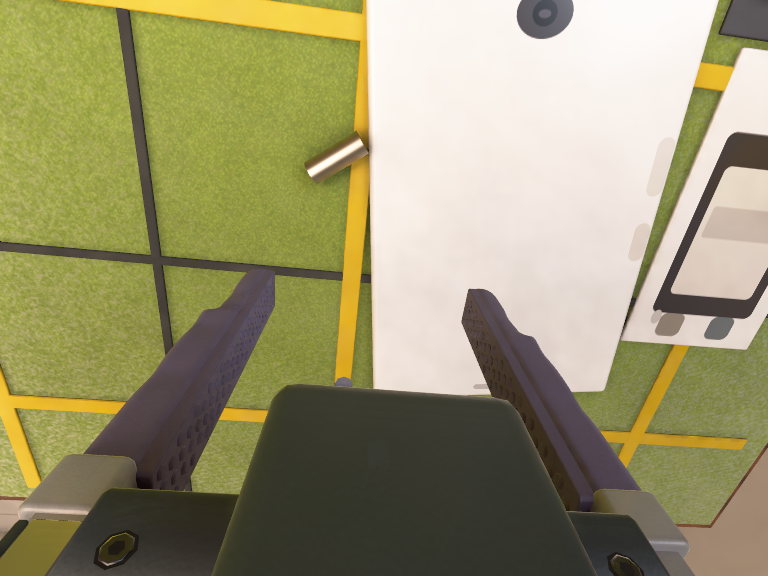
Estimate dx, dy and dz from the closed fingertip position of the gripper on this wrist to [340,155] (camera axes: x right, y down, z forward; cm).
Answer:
(-2.5, -9.7, 11.0)

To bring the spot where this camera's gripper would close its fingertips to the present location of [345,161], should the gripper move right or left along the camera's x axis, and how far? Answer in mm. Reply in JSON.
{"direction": "left", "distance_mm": 22}

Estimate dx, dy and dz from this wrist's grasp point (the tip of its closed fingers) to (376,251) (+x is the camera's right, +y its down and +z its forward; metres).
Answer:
(-0.001, -0.033, 0.150)

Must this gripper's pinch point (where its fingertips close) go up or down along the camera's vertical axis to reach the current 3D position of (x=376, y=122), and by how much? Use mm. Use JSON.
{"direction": "up", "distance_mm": 120}

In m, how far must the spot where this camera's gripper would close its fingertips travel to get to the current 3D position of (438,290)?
0.175

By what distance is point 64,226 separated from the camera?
0.311 meters

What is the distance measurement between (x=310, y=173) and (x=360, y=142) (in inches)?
1.65

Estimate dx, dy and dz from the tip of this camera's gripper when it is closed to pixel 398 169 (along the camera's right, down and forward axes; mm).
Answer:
(16, -92, 124)

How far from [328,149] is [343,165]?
1.5 centimetres

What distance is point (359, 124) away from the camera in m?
0.285

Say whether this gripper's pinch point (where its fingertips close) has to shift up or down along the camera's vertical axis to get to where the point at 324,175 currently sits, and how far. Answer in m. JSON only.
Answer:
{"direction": "up", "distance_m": 0.085}

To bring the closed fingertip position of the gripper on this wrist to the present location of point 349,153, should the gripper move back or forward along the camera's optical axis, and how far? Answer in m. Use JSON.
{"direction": "forward", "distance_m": 0.110}

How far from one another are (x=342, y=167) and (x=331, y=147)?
0.015 m

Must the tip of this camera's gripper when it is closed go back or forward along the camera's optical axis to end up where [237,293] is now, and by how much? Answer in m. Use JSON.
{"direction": "back", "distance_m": 0.029}

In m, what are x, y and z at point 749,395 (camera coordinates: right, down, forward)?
(0.381, 0.112, 0.412)

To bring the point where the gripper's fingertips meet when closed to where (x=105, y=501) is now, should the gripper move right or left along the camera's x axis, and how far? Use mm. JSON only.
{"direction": "left", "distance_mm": 33}

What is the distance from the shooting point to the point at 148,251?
0.322 meters

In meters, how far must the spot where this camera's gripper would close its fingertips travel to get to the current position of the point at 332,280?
0.175

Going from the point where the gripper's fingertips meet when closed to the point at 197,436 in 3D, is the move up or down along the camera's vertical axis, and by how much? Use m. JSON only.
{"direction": "down", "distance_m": 0.031}

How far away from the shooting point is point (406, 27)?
255 millimetres
